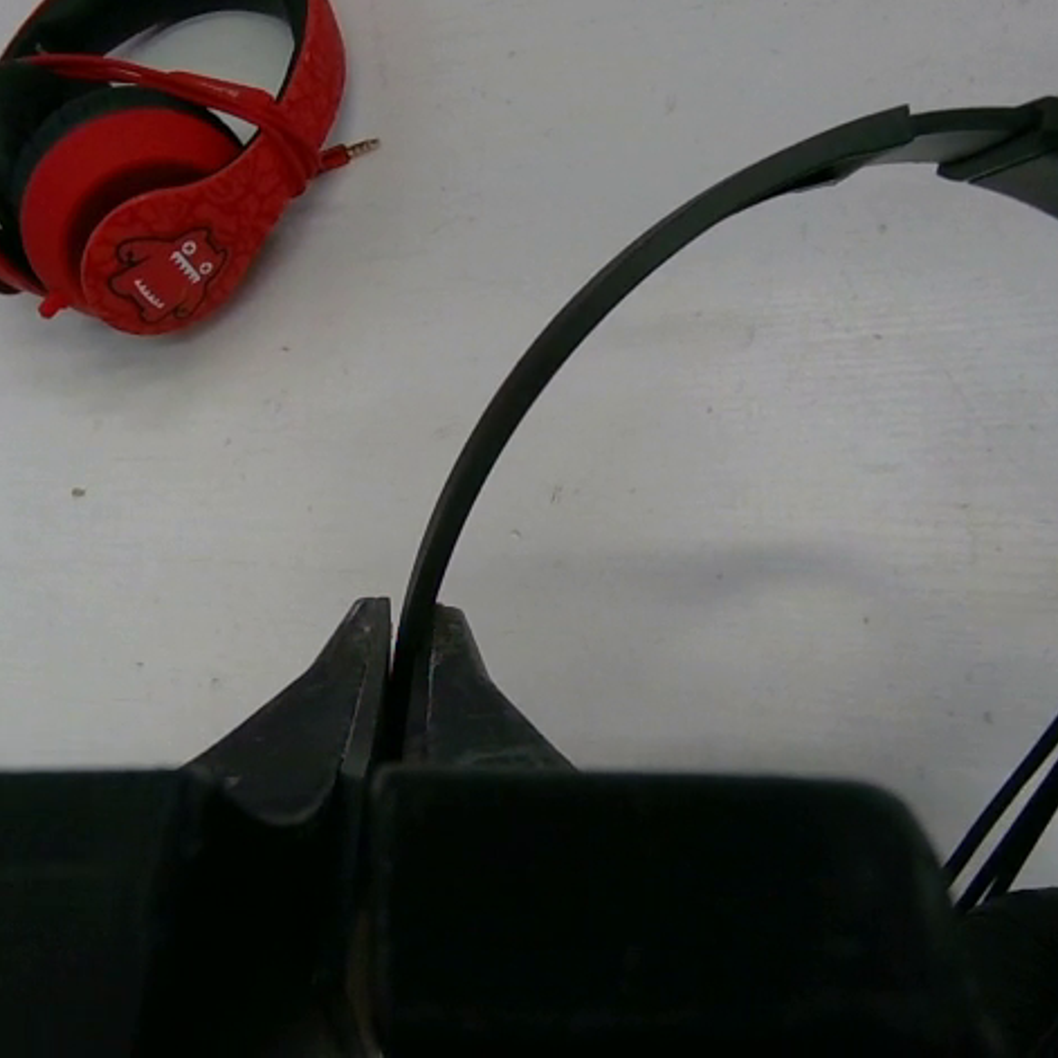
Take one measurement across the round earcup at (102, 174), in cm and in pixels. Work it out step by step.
Actual span ≈ 7.4 cm
Endpoints: (25, 248), (179, 101)
Span in the image = √((179 − 25)² + (248 − 101)²) = 213 px
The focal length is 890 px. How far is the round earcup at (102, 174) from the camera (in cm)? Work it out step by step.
Distance from the camera = focal length × actual span ÷ span in the image = 890 × 7.4 ÷ 213 = 30.9 cm
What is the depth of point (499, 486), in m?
0.312
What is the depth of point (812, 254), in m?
0.296
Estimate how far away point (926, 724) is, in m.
0.257
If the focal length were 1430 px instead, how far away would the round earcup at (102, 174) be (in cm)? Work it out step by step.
Distance from the camera = focal length × actual span ÷ span in the image = 1430 × 7.4 ÷ 213 = 49.7 cm
